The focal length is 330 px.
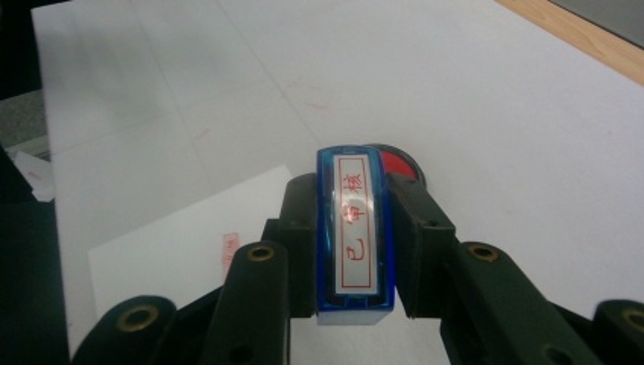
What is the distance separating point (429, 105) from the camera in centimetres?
29.6

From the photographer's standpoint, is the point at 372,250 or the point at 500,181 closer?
the point at 372,250

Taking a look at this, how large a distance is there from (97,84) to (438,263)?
36.0 cm

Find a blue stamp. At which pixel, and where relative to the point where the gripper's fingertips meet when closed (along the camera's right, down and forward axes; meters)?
[353,234], offset (0.000, 0.006, -0.025)

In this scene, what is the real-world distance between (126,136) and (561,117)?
37.6cm

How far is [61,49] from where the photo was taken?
1.141 feet

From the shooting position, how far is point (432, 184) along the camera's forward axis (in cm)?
24.8

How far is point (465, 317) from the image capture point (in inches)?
2.58

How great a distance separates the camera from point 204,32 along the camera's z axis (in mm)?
364

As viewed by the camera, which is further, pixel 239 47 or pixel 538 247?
pixel 239 47

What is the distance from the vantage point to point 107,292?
205 millimetres

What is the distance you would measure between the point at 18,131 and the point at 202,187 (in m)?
1.352

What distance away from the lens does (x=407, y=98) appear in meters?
0.303

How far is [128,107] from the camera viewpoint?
29.9 cm

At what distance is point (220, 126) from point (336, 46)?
155 millimetres

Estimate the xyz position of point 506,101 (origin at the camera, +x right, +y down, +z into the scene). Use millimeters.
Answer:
(170, -75, 300)

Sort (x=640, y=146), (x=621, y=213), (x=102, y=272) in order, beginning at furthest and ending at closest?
1. (x=640, y=146)
2. (x=621, y=213)
3. (x=102, y=272)

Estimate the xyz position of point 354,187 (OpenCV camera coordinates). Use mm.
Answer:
(10, 1, 93)
